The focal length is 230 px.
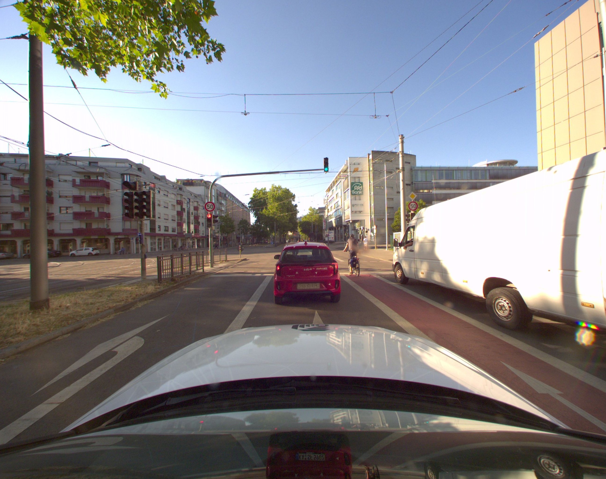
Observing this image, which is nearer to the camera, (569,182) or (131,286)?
(569,182)

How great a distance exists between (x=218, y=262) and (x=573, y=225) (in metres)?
17.8

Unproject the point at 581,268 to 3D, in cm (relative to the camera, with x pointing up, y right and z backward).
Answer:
(-37, 340, -282)

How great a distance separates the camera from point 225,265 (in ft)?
46.1

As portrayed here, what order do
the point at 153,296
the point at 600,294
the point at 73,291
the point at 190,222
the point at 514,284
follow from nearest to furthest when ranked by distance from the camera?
the point at 600,294
the point at 514,284
the point at 153,296
the point at 73,291
the point at 190,222

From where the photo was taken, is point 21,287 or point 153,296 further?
point 21,287

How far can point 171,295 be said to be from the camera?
6.58m

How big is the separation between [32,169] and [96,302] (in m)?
2.94

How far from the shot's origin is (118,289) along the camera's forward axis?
656 cm

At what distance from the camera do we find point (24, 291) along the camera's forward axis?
8.32 meters

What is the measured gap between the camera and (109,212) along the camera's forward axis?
40807 mm

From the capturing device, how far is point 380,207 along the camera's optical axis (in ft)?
203

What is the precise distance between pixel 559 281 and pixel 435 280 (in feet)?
9.38

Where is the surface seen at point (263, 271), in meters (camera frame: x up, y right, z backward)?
(-1.62, -2.17, -11.23)

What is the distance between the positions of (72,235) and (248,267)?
45.7m

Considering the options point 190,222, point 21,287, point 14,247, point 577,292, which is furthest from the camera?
point 190,222

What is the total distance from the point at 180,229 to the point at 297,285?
6278cm

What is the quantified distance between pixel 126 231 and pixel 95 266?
94.9 ft

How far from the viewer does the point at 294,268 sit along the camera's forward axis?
17.2 feet

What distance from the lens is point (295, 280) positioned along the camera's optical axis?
518 centimetres

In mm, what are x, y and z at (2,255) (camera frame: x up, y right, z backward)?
(-2697, -47650, -35471)

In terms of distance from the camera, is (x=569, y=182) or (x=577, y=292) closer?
(x=577, y=292)

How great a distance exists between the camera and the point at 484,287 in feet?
14.5
